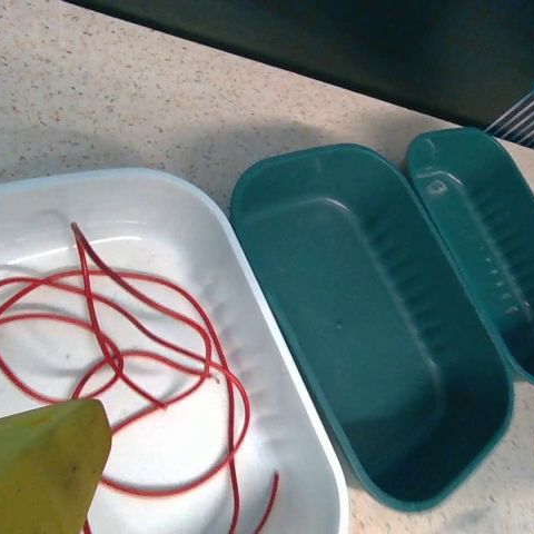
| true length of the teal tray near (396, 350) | 24.3 centimetres |
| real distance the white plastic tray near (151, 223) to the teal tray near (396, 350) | 21.7 centimetres |
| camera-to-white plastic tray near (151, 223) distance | 27.9 centimetres |
